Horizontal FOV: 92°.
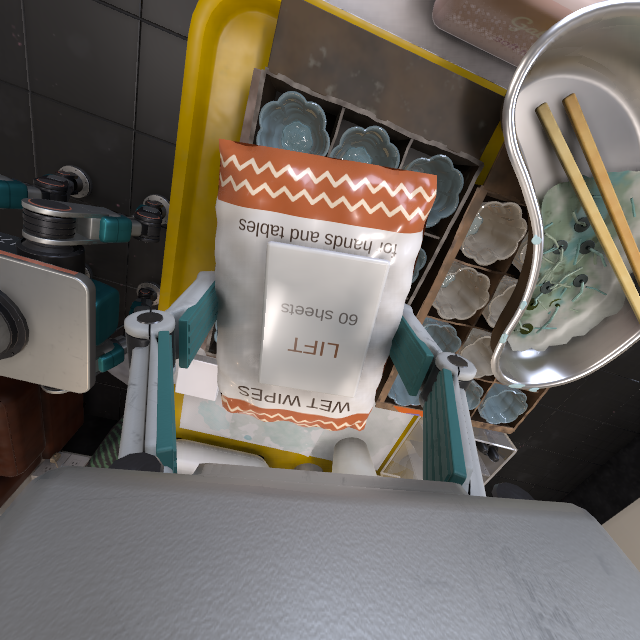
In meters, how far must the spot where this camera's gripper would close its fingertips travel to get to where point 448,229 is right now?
0.14

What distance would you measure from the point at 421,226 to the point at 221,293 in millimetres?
100

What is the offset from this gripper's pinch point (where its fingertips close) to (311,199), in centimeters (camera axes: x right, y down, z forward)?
(0.4, -4.8, -4.4)

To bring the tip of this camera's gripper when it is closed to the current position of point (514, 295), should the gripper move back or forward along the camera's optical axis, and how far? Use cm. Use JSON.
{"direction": "forward", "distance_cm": 8.2}

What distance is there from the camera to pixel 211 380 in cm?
37.0

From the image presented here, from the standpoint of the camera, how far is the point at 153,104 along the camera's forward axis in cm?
90.6

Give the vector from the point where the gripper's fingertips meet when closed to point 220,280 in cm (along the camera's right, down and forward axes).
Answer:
(-4.2, -1.7, -2.1)

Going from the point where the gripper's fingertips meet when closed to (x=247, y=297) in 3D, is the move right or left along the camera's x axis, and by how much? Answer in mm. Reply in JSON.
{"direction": "left", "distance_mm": 28}

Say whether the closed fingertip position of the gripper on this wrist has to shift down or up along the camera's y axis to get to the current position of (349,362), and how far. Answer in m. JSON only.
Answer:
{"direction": "down", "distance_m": 0.024}

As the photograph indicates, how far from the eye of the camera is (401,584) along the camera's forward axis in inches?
1.59

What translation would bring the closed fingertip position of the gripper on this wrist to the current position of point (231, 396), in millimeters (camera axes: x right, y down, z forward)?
(-45, 48, 10)

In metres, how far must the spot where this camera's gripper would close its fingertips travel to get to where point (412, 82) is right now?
0.17

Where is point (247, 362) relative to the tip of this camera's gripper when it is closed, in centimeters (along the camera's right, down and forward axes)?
(-3.2, 2.5, -0.7)

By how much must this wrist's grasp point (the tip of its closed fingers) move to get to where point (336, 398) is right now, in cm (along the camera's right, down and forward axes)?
(1.7, 4.7, 0.1)

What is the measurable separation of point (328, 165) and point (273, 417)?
14.2cm

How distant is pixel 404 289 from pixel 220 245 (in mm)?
90

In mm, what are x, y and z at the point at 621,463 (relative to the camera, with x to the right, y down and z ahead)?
(1614, 768, 1640)

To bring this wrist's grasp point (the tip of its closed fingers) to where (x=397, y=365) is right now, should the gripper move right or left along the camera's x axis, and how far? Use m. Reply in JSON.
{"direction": "right", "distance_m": 0.048}

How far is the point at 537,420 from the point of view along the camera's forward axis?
5.079 feet

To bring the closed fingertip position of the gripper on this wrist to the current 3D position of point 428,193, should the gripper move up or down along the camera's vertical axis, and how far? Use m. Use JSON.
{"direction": "up", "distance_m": 0.052}
